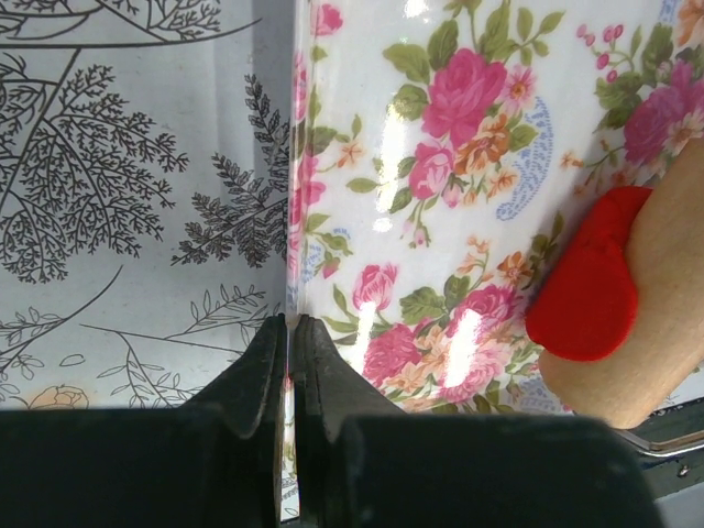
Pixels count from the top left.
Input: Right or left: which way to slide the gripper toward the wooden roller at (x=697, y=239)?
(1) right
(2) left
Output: (1) right
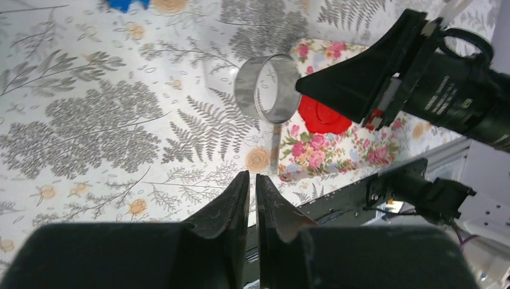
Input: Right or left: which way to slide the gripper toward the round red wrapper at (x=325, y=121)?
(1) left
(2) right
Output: (2) right
